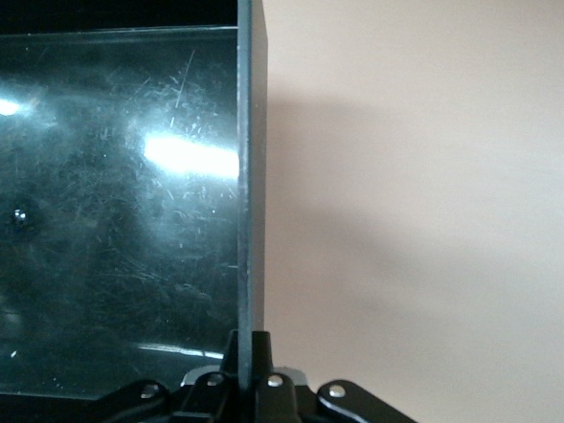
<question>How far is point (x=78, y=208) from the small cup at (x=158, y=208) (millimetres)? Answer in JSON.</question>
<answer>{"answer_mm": null}</answer>
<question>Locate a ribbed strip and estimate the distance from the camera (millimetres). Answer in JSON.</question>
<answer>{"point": null, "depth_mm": null}</answer>
